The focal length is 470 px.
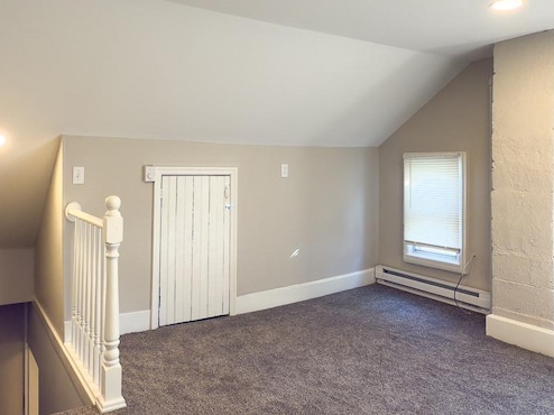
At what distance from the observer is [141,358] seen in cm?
309

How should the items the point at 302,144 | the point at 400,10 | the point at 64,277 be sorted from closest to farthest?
the point at 400,10
the point at 64,277
the point at 302,144

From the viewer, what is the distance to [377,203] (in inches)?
199

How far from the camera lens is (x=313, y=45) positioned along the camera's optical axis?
3.27 metres

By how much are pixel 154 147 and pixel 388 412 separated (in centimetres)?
242

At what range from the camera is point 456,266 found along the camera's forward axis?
4.26m

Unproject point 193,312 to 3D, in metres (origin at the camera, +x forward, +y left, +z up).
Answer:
(3.81, 0.68, -0.85)

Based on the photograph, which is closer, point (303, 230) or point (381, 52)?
point (381, 52)

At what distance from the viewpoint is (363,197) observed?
4.91m

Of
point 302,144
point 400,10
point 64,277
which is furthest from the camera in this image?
point 302,144

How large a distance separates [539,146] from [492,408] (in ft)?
5.84

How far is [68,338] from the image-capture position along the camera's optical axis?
3.29 m

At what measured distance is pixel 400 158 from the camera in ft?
15.7

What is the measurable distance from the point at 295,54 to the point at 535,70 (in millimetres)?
1656

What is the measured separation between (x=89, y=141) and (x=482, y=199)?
3218 mm

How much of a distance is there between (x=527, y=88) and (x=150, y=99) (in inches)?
103

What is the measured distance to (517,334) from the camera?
3380mm

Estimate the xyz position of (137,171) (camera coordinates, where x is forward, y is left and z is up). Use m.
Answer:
(3.50, 1.05, 0.28)

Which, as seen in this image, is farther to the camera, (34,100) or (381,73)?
(381,73)

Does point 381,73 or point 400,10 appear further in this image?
point 381,73

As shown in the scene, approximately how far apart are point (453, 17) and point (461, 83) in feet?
4.64

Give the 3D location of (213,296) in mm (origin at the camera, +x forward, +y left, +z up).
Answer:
(3907, 529, -741)

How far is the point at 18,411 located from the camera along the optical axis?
15.9ft
